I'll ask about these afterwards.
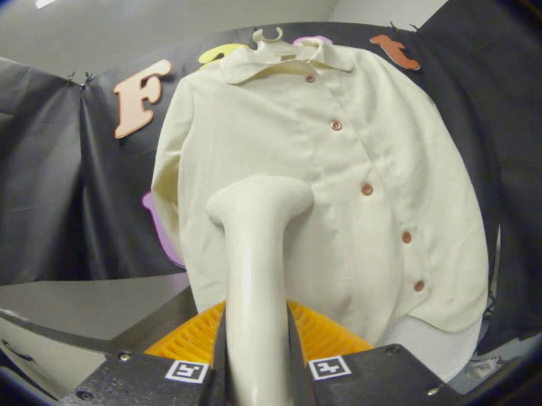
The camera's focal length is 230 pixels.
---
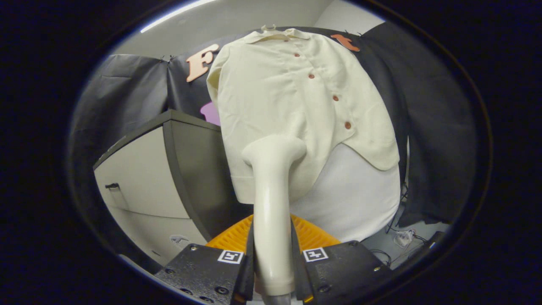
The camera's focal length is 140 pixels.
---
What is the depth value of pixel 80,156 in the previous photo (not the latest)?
0.599 meters

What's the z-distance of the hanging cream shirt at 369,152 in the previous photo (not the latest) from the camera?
0.277 meters

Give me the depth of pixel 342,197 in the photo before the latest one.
0.258 meters

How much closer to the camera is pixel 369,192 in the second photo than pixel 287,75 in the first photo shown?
0.056 meters

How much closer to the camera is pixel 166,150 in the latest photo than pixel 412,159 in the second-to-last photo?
0.137 meters

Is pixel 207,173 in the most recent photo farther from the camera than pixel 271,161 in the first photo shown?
No

